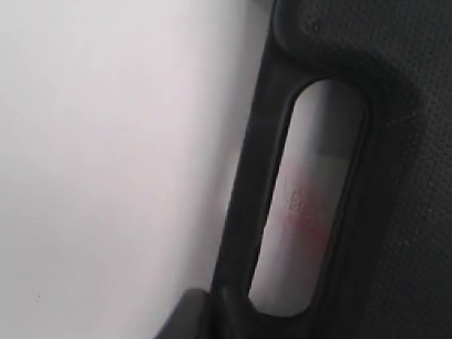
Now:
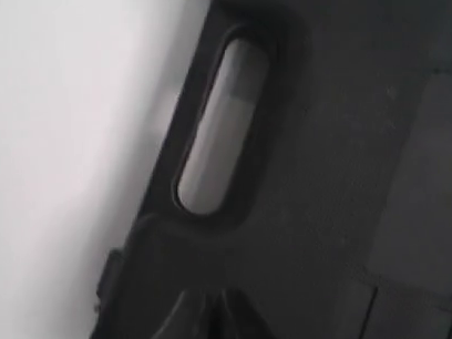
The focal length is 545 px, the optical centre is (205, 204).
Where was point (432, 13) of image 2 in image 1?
out of view
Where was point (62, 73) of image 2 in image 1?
out of view
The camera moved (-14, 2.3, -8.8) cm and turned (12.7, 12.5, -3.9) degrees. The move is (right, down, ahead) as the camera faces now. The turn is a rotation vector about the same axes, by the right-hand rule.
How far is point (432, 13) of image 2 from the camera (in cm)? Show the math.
In image 1: out of view, so can't triangulate
Estimated depth ≈ 25.9 cm
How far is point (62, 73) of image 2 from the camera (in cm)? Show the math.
In image 1: out of view, so can't triangulate
Estimated depth ≈ 28.9 cm
